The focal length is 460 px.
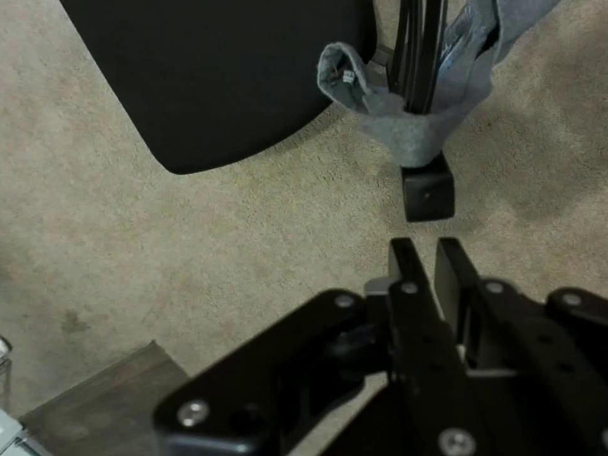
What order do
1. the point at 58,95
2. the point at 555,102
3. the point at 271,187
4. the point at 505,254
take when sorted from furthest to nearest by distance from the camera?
the point at 58,95
the point at 271,187
the point at 505,254
the point at 555,102

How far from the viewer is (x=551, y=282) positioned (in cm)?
119.7

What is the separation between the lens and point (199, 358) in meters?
1.80

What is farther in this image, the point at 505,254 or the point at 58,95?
the point at 58,95

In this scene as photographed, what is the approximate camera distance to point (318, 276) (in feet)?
4.71

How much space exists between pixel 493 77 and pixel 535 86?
0.09 meters

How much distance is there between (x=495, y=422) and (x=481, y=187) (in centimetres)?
115.4

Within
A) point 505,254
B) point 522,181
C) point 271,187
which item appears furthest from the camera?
point 271,187

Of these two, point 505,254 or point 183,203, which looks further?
point 183,203

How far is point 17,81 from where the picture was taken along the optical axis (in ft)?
4.74

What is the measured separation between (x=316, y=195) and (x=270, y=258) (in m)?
0.28

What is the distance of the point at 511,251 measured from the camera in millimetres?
1197

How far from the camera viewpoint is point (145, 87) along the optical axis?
28.66 inches

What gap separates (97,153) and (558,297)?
1.55m

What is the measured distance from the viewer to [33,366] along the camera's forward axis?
216.4cm

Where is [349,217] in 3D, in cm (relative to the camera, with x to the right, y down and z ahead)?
(12.8, -3.0, 130.1)

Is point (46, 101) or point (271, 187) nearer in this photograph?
point (271, 187)

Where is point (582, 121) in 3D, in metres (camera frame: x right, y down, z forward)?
(0.624, -0.240, 0.992)

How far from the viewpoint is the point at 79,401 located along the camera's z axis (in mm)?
2211

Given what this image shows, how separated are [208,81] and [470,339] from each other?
0.65 m

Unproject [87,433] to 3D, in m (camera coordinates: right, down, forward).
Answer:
(-1.036, 0.992, 2.339)

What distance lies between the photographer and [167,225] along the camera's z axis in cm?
152.9

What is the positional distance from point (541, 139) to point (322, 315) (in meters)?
1.10
